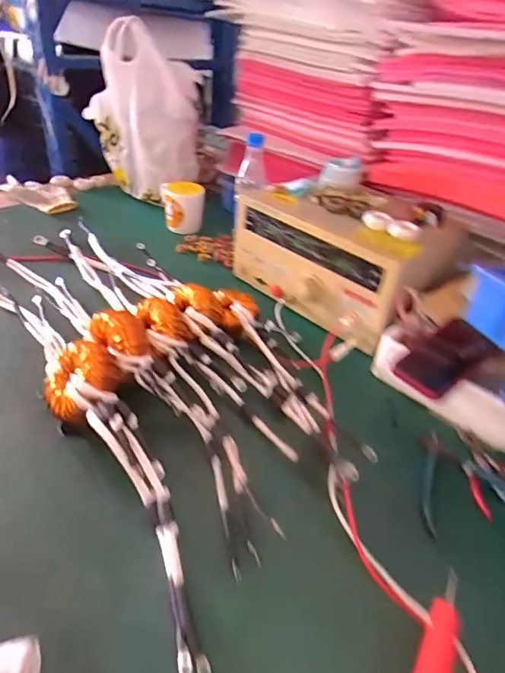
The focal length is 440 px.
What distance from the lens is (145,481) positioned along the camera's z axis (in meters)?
0.46

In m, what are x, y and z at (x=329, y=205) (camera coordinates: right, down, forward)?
(0.130, -0.221, 0.748)

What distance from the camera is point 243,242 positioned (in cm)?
81.3

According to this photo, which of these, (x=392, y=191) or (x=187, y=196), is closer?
(x=392, y=191)

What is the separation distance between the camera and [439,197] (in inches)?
31.21

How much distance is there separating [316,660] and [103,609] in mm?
194

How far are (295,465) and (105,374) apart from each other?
0.813ft

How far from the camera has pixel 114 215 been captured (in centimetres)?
105.8

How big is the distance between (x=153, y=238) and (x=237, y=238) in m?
0.25

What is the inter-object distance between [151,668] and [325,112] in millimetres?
998

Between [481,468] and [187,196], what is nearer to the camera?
[481,468]

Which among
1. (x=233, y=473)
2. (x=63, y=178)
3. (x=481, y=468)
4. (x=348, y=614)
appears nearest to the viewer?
(x=348, y=614)

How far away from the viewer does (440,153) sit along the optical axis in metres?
0.79

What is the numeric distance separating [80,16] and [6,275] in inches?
48.73

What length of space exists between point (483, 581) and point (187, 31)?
1480 millimetres

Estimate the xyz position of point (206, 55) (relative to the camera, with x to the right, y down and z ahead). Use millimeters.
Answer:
(-135, -827, 1305)

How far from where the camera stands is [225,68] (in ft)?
4.24

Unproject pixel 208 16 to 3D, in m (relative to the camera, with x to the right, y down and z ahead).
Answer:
(-0.118, -0.848, 1.173)

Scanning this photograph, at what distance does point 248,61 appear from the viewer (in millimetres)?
1069

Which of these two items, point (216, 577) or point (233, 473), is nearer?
point (216, 577)

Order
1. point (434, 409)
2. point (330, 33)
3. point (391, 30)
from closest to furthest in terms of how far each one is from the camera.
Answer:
point (434, 409)
point (391, 30)
point (330, 33)

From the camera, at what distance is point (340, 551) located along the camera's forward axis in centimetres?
45.5

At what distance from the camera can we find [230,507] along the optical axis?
479mm
